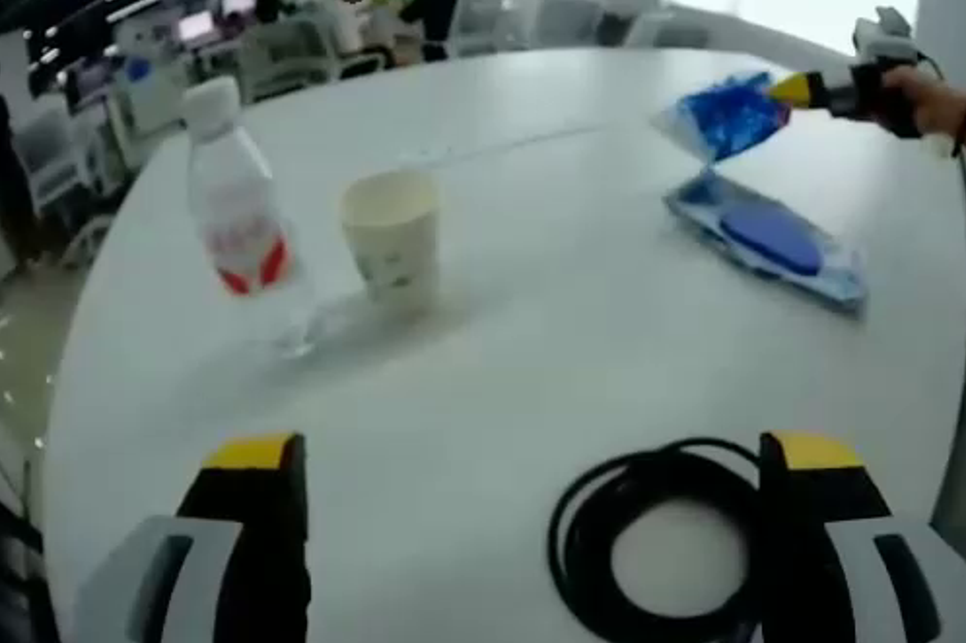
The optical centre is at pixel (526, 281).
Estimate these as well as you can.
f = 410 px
- Find the small blue packet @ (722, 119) in the camera frame (x right, y down, z forward) and report its coordinates in centimeters.
= 18.4, -13.8, 34.9
- What are the camera-frame x, y, z coordinates of the paper cup, in centimeters? The axes are x right, y down, z forward.
= -9.1, -3.4, 25.6
- Where would the bottle be in the camera's coordinate system (x right, y down, z forward)? Give x, y, z in centimeters.
= -14.5, -1.9, 17.3
